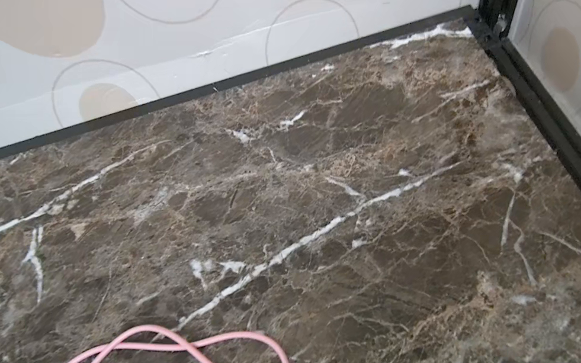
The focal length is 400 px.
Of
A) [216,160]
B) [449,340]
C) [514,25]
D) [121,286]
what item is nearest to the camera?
[449,340]

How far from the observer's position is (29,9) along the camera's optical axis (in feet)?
1.30

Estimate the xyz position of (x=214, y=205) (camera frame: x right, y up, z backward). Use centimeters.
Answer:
(-6.1, -2.1, -34.6)

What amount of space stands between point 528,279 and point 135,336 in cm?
28.2

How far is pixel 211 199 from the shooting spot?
35.0 cm

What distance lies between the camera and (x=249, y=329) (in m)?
0.28

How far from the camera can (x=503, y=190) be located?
0.957ft

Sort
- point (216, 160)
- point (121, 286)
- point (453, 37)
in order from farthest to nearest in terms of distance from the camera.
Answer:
point (453, 37)
point (216, 160)
point (121, 286)

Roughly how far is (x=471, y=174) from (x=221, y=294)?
8.37 inches

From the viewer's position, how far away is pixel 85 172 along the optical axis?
398mm

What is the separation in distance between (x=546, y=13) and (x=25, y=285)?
1.699 ft

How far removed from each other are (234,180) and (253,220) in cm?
4.4

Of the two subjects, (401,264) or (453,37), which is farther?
(453,37)

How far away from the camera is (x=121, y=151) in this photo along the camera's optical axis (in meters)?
0.40

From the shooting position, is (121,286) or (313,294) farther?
(121,286)

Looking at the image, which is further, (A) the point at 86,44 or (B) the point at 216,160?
(A) the point at 86,44

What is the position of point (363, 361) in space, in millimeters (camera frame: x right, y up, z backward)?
(48, -111, -246)

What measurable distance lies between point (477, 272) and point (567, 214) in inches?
3.27

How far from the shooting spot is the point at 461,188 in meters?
0.30

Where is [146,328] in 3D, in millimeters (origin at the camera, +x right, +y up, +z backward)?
(-98, -97, -282)

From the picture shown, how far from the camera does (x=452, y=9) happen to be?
1.478 ft

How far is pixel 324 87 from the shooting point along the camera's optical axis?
39.7 centimetres

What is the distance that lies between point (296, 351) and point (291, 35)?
1.012 ft
